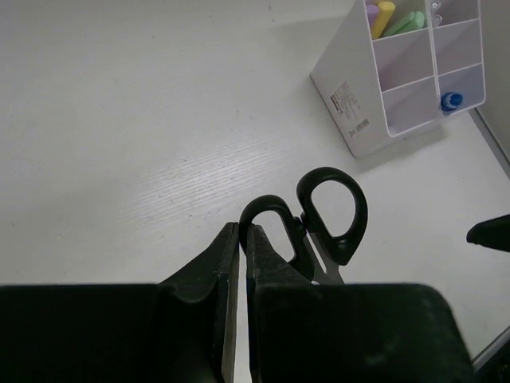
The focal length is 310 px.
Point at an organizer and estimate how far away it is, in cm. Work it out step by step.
Pixel: (409, 65)
Edge pixels: (321, 94), (481, 28)
Span in pixels = sqrt((481 - 321)**2 + (94 - 28)**2) = 173 px
Real span ~ 21.9 cm
Distance = focal length * real span / span in pixels = 310 * 21.9 / 173 = 39.2 cm
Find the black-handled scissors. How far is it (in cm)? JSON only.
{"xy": [335, 250], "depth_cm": 15.7}
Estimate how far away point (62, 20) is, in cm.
35.4
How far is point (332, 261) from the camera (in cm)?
16.1
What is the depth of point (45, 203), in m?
0.299
